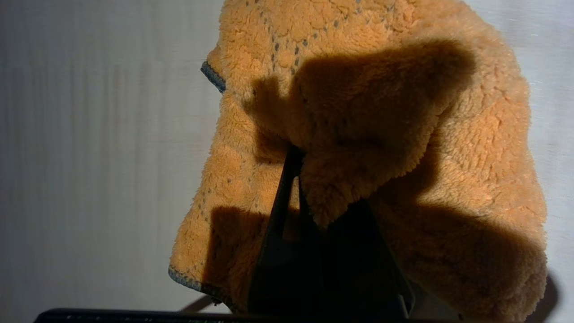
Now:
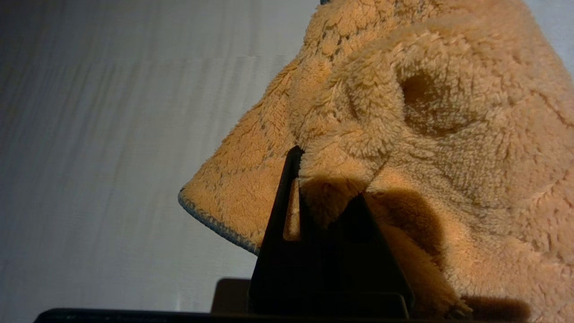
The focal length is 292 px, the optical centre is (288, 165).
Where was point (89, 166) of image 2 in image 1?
[124, 180]
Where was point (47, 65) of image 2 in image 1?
[16, 35]
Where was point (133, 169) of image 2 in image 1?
[181, 187]
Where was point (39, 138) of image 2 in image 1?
[50, 142]
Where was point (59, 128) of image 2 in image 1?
[69, 129]
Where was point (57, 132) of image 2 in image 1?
[69, 135]
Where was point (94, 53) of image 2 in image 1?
[77, 16]
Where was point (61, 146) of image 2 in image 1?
[80, 153]
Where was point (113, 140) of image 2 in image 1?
[144, 149]
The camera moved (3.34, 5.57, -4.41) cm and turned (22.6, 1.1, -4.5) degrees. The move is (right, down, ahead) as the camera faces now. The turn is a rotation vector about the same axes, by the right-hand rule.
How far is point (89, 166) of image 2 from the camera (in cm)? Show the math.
Same point in image 1: (124, 180)
Lens distortion: small
With the camera's turn undone = (124, 180) rotated by (-22.6, -1.1, 4.5) degrees = (94, 290)
Shift in y = 290 − 166 = 124 px
Pixels from centre = 290 − 165 = 125 px
Depth = (focal length × move down − pixels from centre × move ahead) ÷ shift = (292 × 5.57 − 125 × (-4.41)) ÷ 124 = (1626.44 − (-551.25)) ÷ 124 = 2177.69 ÷ 124 = 17.6 cm
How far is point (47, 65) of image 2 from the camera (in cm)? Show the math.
Same point in image 1: (16, 35)
Lens distortion: small
With the camera's turn undone = (16, 35) rotated by (-22.6, -1.1, 4.5) degrees = (39, 138)
Shift in y = 138 − 65 = 73 px
Pixels from centre = 138 − 165 = -27 px
Depth = (focal length × move down − pixels from centre × move ahead) ÷ shift = (292 × 5.57 − (-27) × (-4.41)) ÷ 73 = (1626.44 − 119.07) ÷ 73 = 1507.37 ÷ 73 = 20.6 cm
